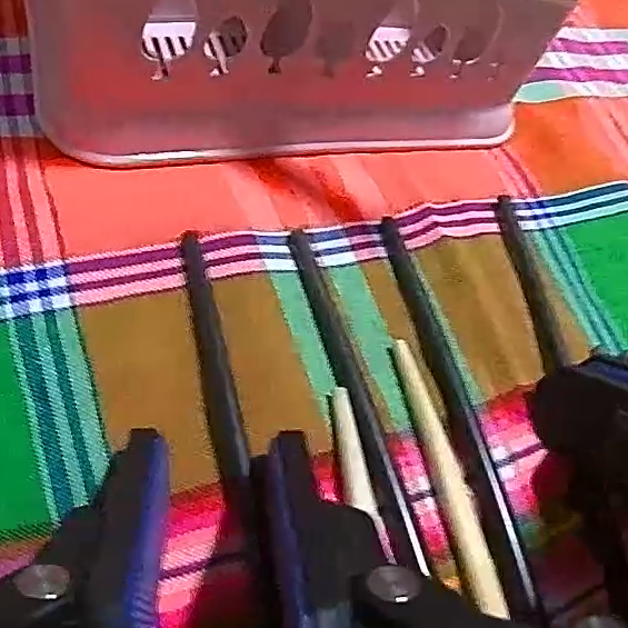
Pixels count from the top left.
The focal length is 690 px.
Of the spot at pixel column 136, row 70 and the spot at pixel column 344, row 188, the spot at pixel column 136, row 70 is higher.
